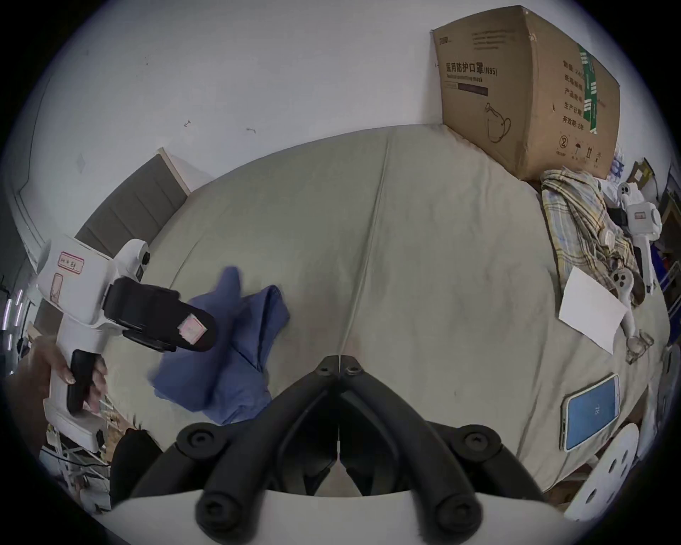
The surface at (369,386) and the surface at (425,121): which one is nearer to the camera?
The surface at (369,386).
Please determine whether the surface at (185,299) is closer to the camera than the surface at (185,142). True or false?
True.
Tell me the distance from the viewpoint to the surface at (477,205).
31.6 centimeters.
Checking: how far is the surface at (485,259) from my camera right now?
24.7 centimeters.
depth from camera for the surface at (451,209)
32.5 centimeters.
